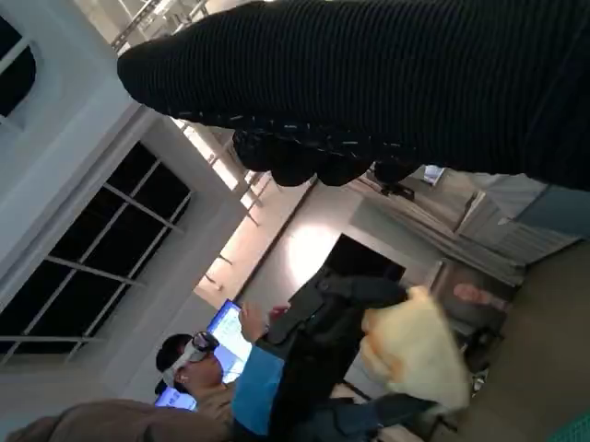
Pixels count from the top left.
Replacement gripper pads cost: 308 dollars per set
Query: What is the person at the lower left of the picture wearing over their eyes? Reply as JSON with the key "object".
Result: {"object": "headset"}
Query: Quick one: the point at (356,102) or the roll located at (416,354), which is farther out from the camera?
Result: the roll located at (416,354)
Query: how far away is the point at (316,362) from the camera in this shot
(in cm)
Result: 20.7 cm
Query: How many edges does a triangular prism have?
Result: A triangular prism has nine edges.
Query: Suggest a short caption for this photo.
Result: Robot gripper at work in a lab
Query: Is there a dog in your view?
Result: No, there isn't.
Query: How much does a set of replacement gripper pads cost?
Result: A set of replacement gripper pads costs 308 dollars.
